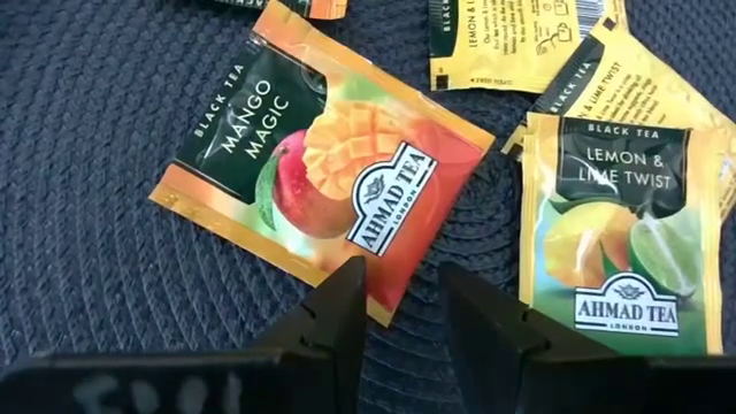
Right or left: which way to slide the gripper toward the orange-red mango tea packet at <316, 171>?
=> left
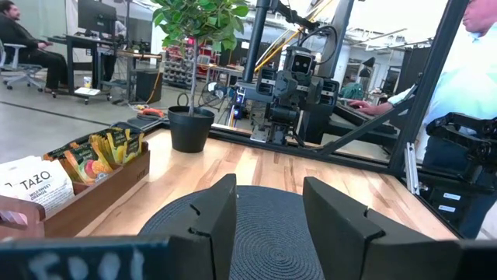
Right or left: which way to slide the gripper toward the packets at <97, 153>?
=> left
